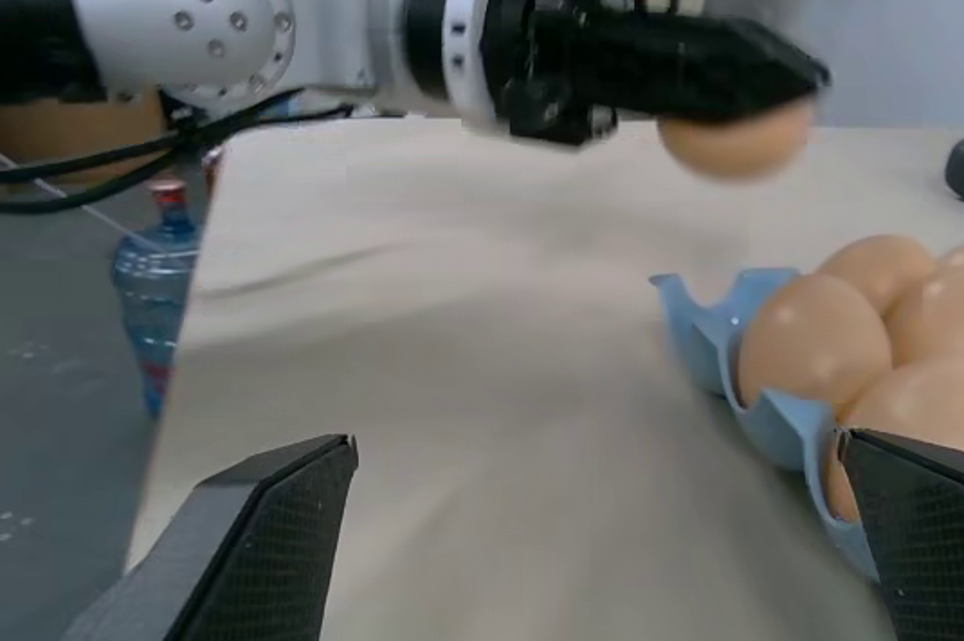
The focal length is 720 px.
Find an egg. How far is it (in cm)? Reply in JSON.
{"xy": [815, 344], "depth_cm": 19.0}
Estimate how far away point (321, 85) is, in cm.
24.4
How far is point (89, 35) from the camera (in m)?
0.21
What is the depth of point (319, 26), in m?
0.23
